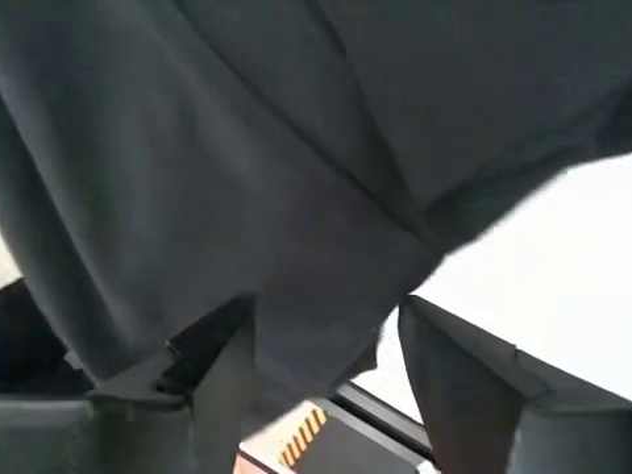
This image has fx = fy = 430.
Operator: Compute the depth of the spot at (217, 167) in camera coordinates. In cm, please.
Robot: 12.3 centimeters.
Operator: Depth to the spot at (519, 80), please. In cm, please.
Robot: I'd estimate 9.2 centimeters.
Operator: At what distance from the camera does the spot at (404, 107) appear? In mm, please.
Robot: About 102 millimeters.
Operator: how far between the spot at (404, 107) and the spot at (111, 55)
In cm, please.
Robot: That's roughly 8.6 centimeters.
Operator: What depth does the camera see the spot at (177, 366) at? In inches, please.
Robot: 2.5 inches.
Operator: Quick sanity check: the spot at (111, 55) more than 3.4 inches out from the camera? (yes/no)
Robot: yes
